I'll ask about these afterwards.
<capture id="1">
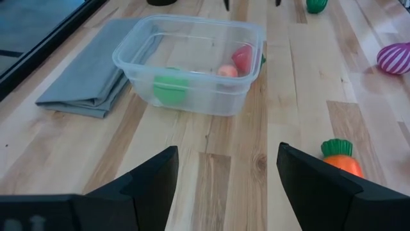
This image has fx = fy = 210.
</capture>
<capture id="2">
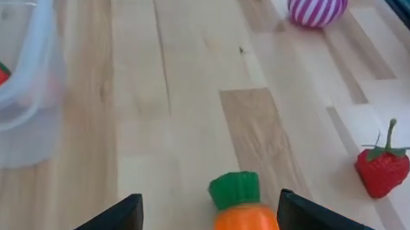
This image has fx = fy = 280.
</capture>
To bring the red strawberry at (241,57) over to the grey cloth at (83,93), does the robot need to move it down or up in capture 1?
down
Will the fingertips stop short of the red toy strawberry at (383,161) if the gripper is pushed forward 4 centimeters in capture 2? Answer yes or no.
yes
